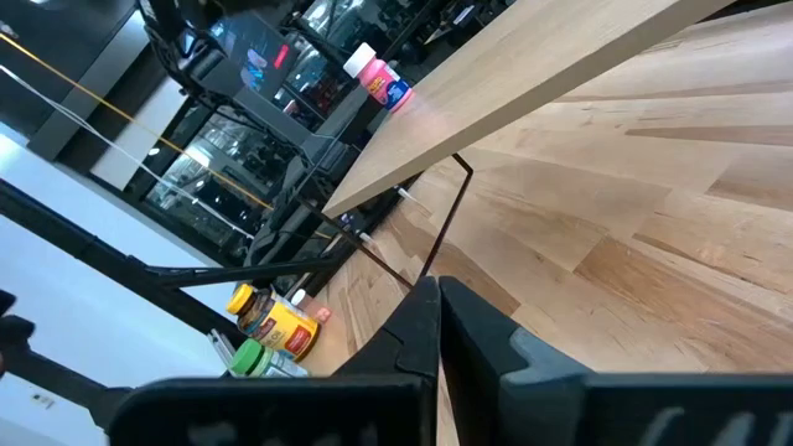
How much should the hand move in the plane perpendicular to the gripper's axis to point right at the blue-edged label seen at 398,88? In centimetres, please.
Left: 2.0cm / up: 3.8cm
Please say if the white cap seen at 364,53 is on the left or right of the tool.
Left
From where this photo was taken, how far away is the white cap seen at 364,53? In centimetres, please.
46.8cm
Approach-axis distance from fingertips to the blue-edged label seen at 398,88, please. In centimetres, please.
40.5cm
